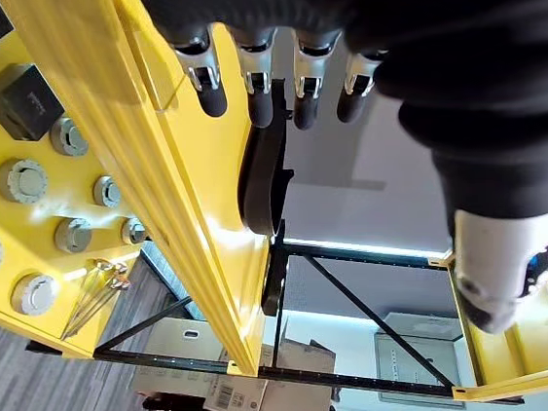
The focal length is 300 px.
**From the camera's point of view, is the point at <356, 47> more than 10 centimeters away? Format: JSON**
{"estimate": false}

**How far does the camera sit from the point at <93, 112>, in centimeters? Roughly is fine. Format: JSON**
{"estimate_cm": 15}

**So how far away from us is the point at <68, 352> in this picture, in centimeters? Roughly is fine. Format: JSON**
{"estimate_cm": 79}

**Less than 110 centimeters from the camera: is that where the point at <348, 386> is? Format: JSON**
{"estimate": true}

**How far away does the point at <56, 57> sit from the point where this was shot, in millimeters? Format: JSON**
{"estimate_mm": 135}

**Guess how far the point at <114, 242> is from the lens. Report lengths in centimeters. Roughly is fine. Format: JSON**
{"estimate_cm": 92}

